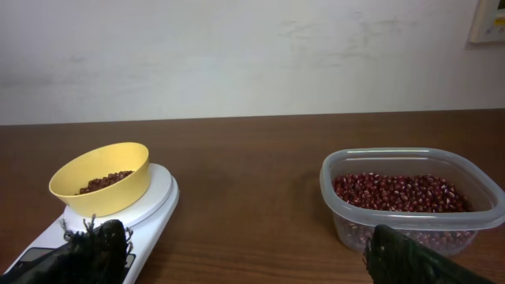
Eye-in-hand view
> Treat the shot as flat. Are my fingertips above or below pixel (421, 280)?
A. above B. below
A
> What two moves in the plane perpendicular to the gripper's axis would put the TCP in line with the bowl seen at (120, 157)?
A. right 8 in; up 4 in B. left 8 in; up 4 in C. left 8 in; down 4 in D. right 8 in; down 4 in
C
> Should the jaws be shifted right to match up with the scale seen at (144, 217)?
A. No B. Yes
A
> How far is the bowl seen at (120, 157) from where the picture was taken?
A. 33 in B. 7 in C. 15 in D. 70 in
C
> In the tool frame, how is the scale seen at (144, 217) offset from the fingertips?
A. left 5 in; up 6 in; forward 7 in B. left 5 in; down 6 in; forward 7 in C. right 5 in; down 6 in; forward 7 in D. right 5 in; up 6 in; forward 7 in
B
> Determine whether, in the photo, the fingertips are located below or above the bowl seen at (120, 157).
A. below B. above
A
